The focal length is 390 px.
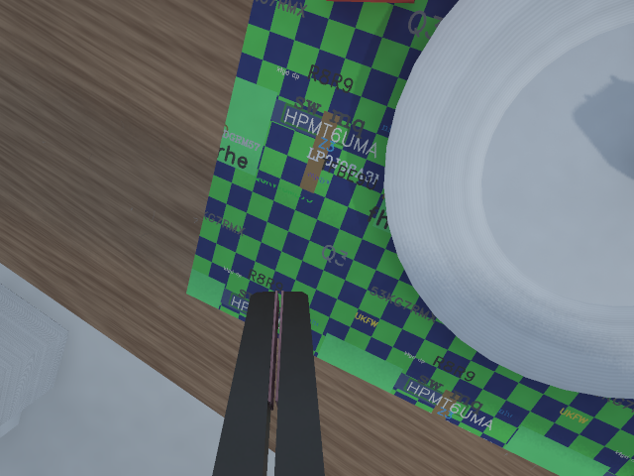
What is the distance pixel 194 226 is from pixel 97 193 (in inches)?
3.61

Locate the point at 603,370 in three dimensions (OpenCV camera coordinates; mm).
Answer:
(175, 81, 238)

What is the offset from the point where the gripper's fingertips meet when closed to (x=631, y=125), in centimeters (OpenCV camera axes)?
(17.5, -7.6, 9.1)

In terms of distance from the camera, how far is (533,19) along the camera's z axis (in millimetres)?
197

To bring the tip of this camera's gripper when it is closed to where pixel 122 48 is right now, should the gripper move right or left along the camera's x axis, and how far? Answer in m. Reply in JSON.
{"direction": "left", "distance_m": 0.128}

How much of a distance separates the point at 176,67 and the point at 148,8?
1.62 inches

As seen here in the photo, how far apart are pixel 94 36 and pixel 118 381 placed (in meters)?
1.56

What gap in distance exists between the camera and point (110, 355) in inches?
58.81

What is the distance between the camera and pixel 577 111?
0.21 meters

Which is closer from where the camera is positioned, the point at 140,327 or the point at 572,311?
the point at 572,311

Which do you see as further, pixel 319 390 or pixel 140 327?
pixel 140 327

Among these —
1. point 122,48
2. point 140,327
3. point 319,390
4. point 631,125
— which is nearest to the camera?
point 631,125

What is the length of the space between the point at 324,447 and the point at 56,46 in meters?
0.39

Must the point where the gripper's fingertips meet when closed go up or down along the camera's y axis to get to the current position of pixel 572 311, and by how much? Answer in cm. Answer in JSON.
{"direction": "down", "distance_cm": 2.8}

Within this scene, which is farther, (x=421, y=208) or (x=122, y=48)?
(x=122, y=48)

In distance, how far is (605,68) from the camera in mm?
200

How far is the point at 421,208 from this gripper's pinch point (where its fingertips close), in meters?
0.15

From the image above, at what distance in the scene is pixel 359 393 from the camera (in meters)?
0.31

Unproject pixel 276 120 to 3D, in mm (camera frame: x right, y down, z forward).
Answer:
(-27, -79, 261)

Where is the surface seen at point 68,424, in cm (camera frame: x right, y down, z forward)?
(-108.6, 81.7, 170.9)

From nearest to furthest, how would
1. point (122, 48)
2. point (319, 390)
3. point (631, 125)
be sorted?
point (631, 125) → point (122, 48) → point (319, 390)

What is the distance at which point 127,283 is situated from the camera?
34.5 centimetres

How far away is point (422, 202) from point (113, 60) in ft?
0.79

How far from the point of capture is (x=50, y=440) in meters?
1.79

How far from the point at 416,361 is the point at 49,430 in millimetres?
2109

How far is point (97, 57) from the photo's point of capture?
28.5 centimetres

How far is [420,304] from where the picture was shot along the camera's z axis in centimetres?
27.3
